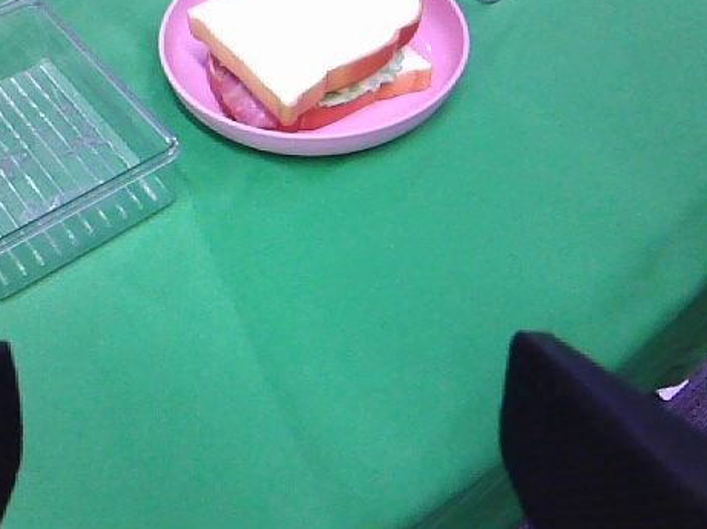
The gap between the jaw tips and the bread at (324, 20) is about 39.9 cm.
